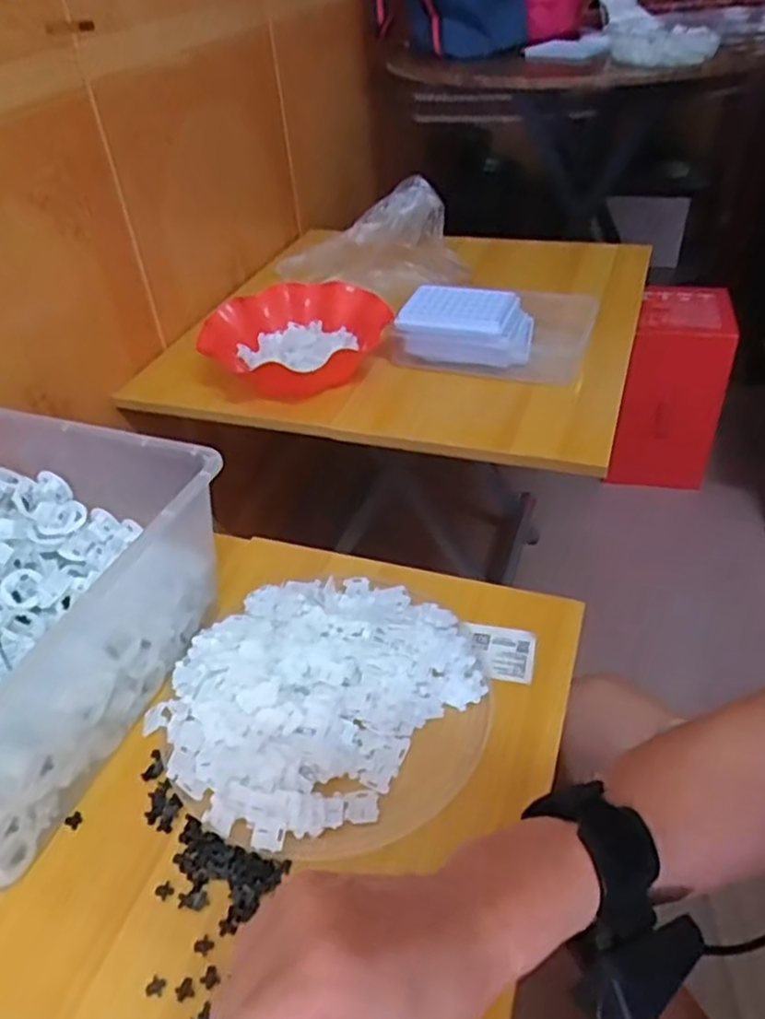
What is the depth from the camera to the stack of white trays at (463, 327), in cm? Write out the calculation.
Edge pixels: (394, 320), (533, 333)
Actual size across the line of sight ≈ 16.8 cm
Size in the image = sqrt((533 - 394)^2 + (333 - 320)^2) = 140 px
Focal length ≈ 720 px
Distance from the camera = focal length * actual size / size in the image = 720 * 16.8 / 140 = 86.4 cm
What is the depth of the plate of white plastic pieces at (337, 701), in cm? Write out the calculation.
Edge pixels: (143, 717), (488, 717)
Actual size across the line of sight ≈ 24.5 cm
Size in the image = 488 - 143 = 345 px
Distance from the camera = focal length * actual size / size in the image = 720 * 24.5 / 345 = 51.1 cm
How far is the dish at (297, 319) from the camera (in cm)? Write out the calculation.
Edge pixels: (196, 343), (381, 339)
Actual size across the line of sight ≈ 22.8 cm
Size in the image = sqrt((381 - 196)^2 + (343 - 339)^2) = 185 px
Distance from the camera = focal length * actual size / size in the image = 720 * 22.8 / 185 = 88.7 cm
